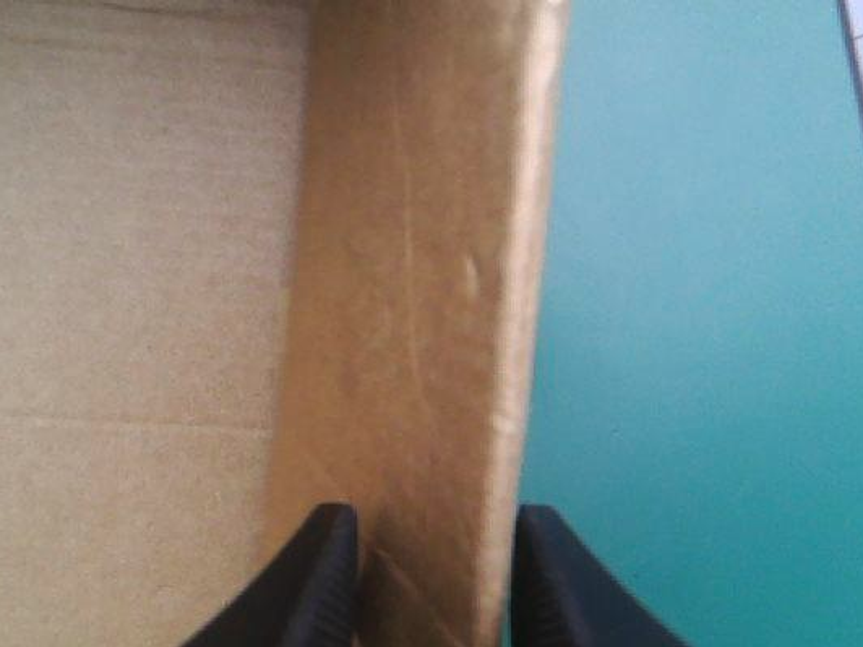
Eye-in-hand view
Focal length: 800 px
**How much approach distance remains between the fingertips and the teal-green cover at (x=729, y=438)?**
2.9in

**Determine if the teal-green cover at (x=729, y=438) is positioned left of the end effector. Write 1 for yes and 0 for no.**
0

